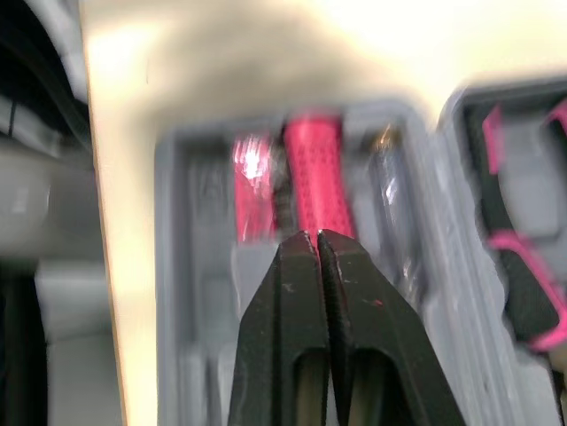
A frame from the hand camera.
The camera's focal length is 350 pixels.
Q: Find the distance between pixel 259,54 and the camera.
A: 189 millimeters
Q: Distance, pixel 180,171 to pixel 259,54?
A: 82 millimeters
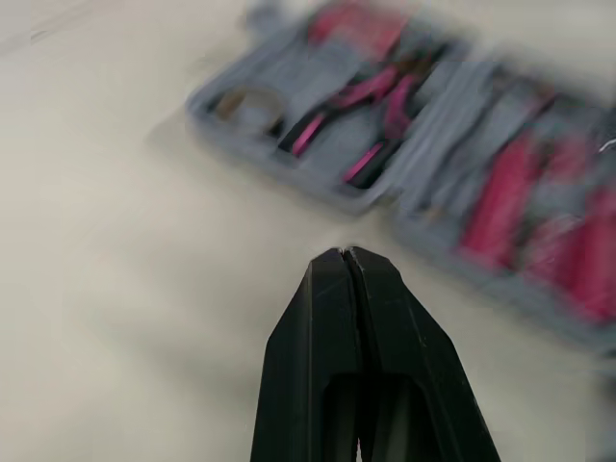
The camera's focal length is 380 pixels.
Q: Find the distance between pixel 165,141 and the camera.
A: 212 millimeters
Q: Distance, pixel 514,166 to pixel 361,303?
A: 182 millimeters
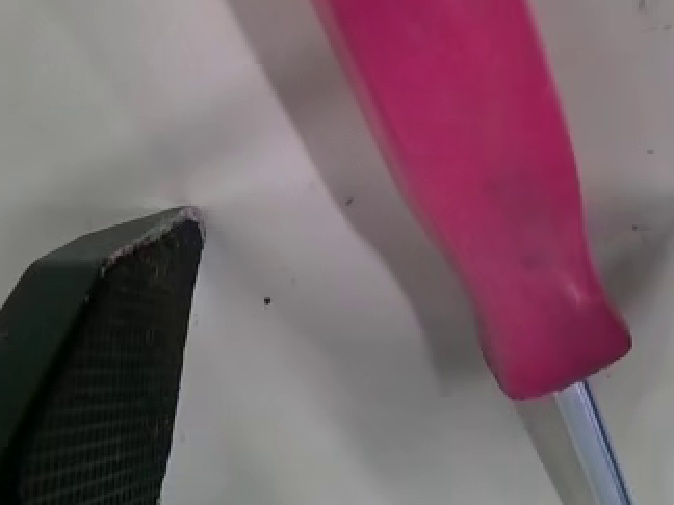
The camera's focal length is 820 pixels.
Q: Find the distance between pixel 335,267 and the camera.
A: 106 millimeters
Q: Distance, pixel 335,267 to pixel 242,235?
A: 13 millimeters
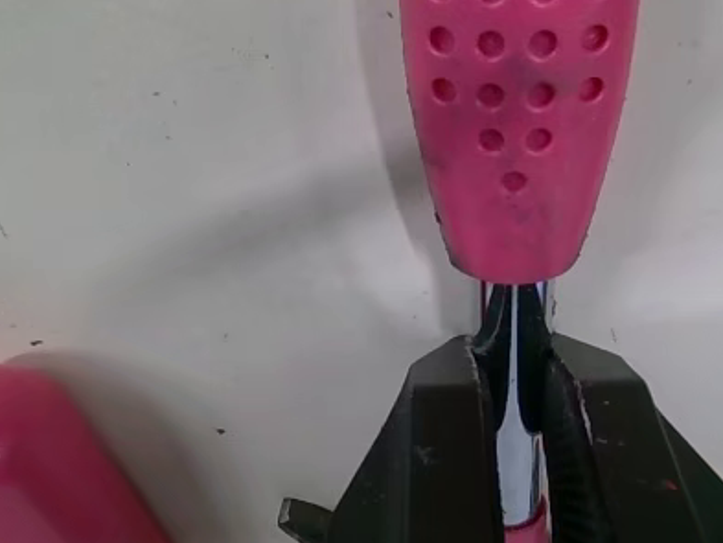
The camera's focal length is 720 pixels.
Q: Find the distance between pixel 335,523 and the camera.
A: 66 millimeters
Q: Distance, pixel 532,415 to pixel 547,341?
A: 11 millimeters
